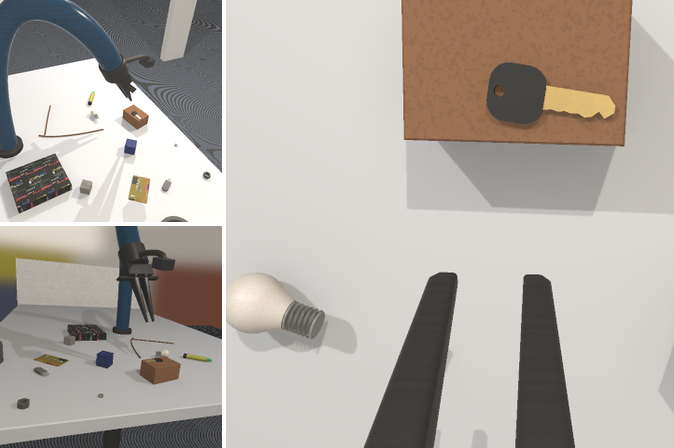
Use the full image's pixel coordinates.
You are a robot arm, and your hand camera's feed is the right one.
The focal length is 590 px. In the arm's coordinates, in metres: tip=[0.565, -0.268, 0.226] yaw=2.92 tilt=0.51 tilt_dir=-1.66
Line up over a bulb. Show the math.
Bulb: at (267, 307)
Where the gripper would land: (537, 194)
Offset right in the picture ~ -0.117 m
Offset up in the picture ~ -0.050 m
Picture right, in the arm's axes = (cos(yaw), sin(yaw)) = (cos(2.92), sin(2.92)) = (-0.976, 0.220)
Picture up, in the arm's axes = (-sin(yaw), cos(yaw)) = (-0.220, -0.976)
Move = offset right * picture right + offset up * picture up = -0.117 * (-0.976, 0.220) + (-0.050) * (-0.220, -0.976) = (0.125, 0.023) m
Goal = tip + move = (0.565, -0.268) + (0.125, 0.023) = (0.690, -0.245) m
Length of the move = sqrt(0.125**2 + 0.023**2) = 0.127 m
Lined up to begin with (within 0.02 m)? 0.127 >= 0.02, so no
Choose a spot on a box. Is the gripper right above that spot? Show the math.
Box: at (514, 33)
Where the gripper would land: (537, 194)
Offset right in the picture ~ -0.006 m
Offset up in the picture ~ 0.064 m
Picture right, in the arm's axes = (cos(yaw), sin(yaw)) = (cos(2.92), sin(2.92)) = (-0.976, 0.220)
Picture up, in the arm's axes = (-sin(yaw), cos(yaw)) = (-0.220, -0.976)
Move = offset right * picture right + offset up * picture up = -0.006 * (-0.976, 0.220) + 0.064 * (-0.220, -0.976) = (-0.008, -0.064) m
Goal = tip + move = (0.565, -0.268) + (-0.008, -0.064) = (0.557, -0.332) m
Length of the move = sqrt((-0.008)**2 + (-0.064)**2) = 0.064 m
Lined up (within 0.02 m)? 0.064 >= 0.02, so no
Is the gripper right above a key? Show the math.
Key: at (538, 96)
Where the gripper would land: (537, 194)
Offset right in the picture ~ 0.003 m
Offset up in the picture ~ 0.042 m
Picture right, in the arm's axes = (cos(yaw), sin(yaw)) = (cos(2.92), sin(2.92)) = (-0.976, 0.220)
Picture up, in the arm's axes = (-sin(yaw), cos(yaw)) = (-0.220, -0.976)
Move = offset right * picture right + offset up * picture up = 0.003 * (-0.976, 0.220) + 0.042 * (-0.220, -0.976) = (-0.012, -0.040) m
Goal = tip + move = (0.565, -0.268) + (-0.012, -0.040) = (0.553, -0.308) m
Length of the move = sqrt((-0.012)**2 + (-0.040)**2) = 0.042 m
Lined up (within 0.02 m)? 0.042 >= 0.02, so no
